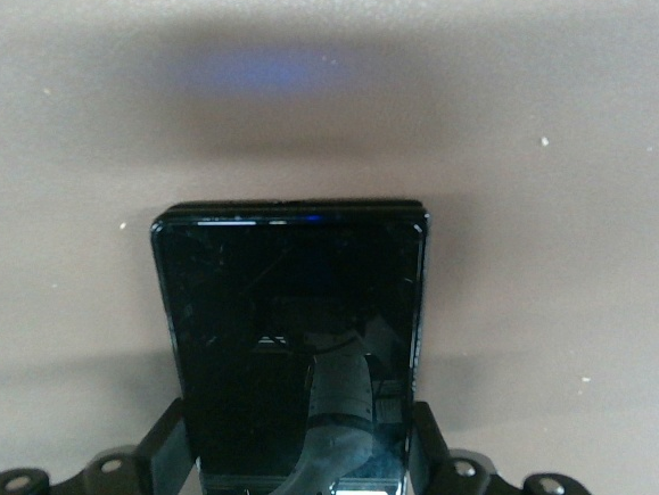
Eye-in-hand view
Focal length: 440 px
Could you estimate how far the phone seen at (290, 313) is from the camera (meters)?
About 0.116m.

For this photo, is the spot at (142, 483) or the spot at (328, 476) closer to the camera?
The spot at (142, 483).

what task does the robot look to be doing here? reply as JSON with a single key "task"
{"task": "gripping or picking up a flat black glossy device"}

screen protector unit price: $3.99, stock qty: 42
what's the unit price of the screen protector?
$3.99

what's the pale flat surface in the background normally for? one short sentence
It looks like a tabletop, which is normally used for setting things down on.

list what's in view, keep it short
black glossy phone-like device, black gripper fingers, pale speckled surface

